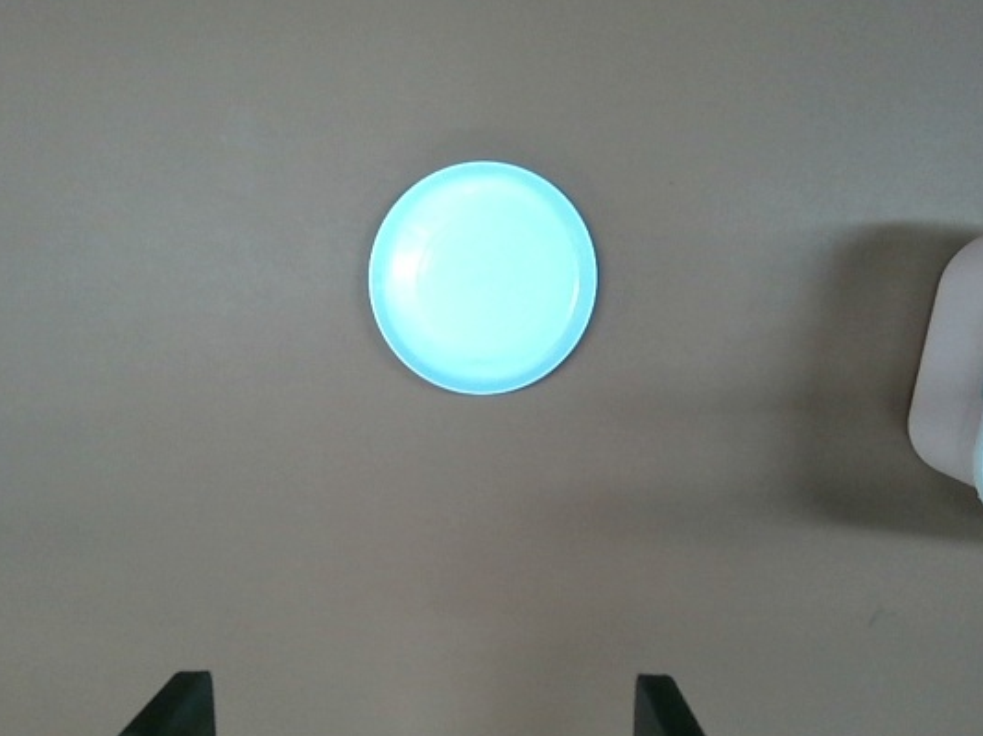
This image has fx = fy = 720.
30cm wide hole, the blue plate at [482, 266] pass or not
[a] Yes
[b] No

a

